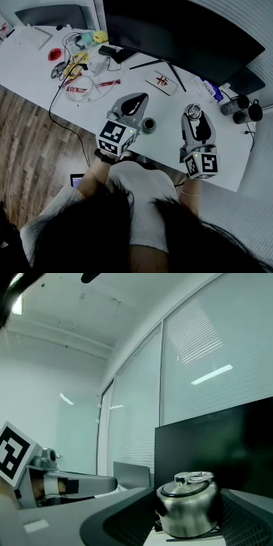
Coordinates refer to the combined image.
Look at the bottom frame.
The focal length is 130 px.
distance from the steel bottle located at (185, 516) to point (145, 403) is roughly 108.6 centimetres
The distance between the lens and point (234, 420) is 29.7 centimetres.
Point (98, 381) lies at a distance from point (234, 420) of about 309.9 centimetres.
Comparing the steel bottle located at (185, 516) and point (244, 504), the smaller distance from the camera belongs to point (244, 504).
Point (213, 430) lies at roughly 35.2 centimetres from the camera.
In this image, the depth of point (98, 381) is roughly 310.1 centimetres.
Out of point (136, 458) and point (104, 342), the one further from the camera is point (104, 342).
Looking through the camera, point (145, 403) is about 114.4 centimetres away.
